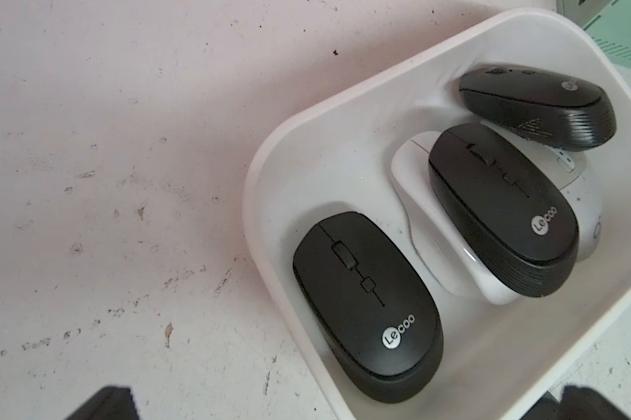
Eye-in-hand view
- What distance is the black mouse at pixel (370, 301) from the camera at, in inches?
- 9.1 in
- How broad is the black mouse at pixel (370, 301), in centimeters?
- 5.8 cm
